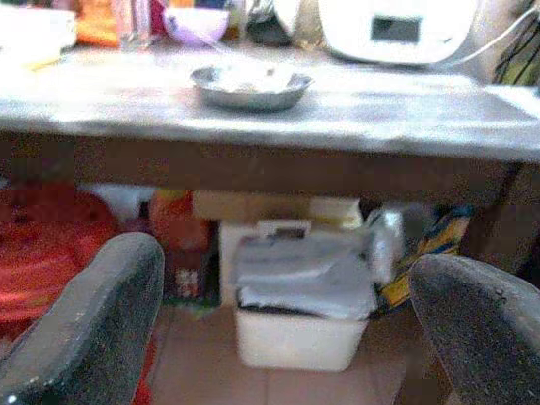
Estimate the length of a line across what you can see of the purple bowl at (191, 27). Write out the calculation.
Real span ~ 12.5 cm
Endpoints: (166, 27), (226, 27)
Span in pixels = 226 - 166 = 60 px
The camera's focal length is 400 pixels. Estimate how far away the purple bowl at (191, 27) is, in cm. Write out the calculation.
Depth = focal length * real span / span in pixels = 400 * 12.5 / 60 = 83.3 cm
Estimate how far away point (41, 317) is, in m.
0.066
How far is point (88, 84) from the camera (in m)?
0.547
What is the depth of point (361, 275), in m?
0.961
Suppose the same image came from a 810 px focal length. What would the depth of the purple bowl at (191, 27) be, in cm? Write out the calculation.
Depth = focal length * real span / span in pixels = 810 * 12.5 / 60 = 168.8 cm
